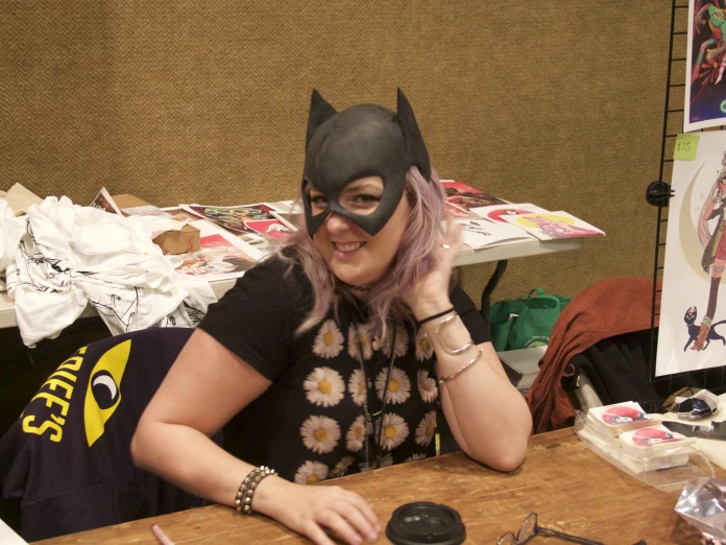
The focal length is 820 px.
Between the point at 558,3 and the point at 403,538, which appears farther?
the point at 558,3

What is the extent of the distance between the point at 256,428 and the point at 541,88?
2099mm

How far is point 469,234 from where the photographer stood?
2262 millimetres

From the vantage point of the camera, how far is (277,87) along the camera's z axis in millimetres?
2609

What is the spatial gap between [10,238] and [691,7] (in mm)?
1447

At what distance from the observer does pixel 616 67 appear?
314 cm

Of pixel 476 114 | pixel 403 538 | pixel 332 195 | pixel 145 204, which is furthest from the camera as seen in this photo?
pixel 476 114

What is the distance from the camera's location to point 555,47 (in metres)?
3.01

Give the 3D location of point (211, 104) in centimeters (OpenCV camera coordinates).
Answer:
(-47, -52, 253)

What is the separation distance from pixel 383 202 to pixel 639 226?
2.45 metres

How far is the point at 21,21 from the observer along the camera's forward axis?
88.1 inches

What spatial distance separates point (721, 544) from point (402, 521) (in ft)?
1.28

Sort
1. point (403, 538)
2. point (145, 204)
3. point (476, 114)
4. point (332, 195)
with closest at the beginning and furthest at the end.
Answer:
point (403, 538)
point (332, 195)
point (145, 204)
point (476, 114)

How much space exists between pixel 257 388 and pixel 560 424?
725 mm

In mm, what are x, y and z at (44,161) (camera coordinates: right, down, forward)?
(-919, -320, 2361)

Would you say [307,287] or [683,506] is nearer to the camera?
[683,506]

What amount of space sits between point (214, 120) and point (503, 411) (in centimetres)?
162

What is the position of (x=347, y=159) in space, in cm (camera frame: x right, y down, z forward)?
(-2, -17, 121)

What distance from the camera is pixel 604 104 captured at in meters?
3.17

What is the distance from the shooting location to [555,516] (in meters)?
1.06

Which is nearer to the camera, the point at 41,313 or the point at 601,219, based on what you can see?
the point at 41,313

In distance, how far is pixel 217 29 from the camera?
8.13 feet

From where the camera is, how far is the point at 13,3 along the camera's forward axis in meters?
2.22
